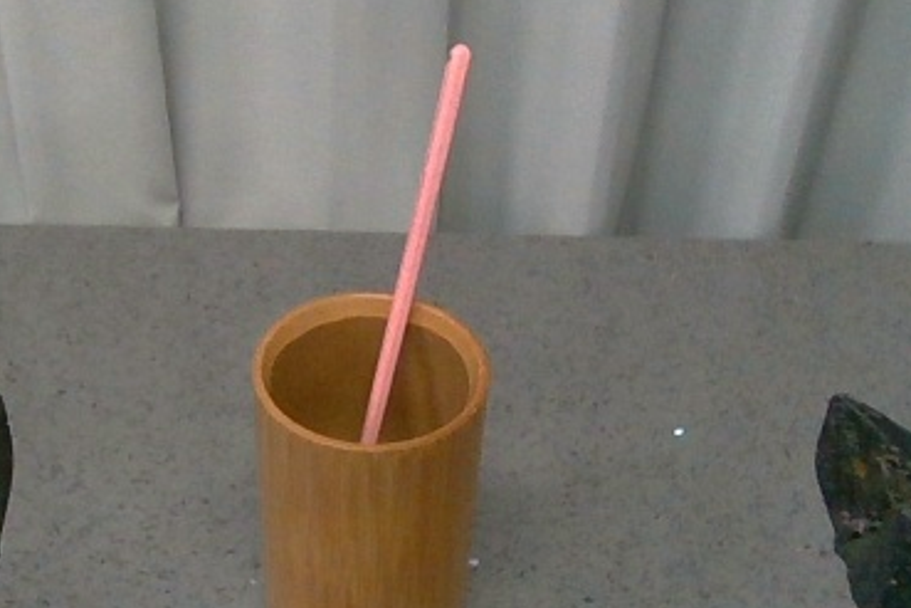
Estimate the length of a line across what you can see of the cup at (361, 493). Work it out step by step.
True size ~ 7.4 cm
Edges: (262, 493), (475, 493)
Size in the image = 475 - 262 = 213 px
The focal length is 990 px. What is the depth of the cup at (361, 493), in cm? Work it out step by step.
Depth = focal length * true size / size in the image = 990 * 7.4 / 213 = 34.4 cm
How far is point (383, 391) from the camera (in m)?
0.363
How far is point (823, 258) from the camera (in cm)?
62.2
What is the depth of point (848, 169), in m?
0.671
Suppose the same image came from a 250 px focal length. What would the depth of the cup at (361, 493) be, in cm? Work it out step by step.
Depth = focal length * true size / size in the image = 250 * 7.4 / 213 = 8.7 cm
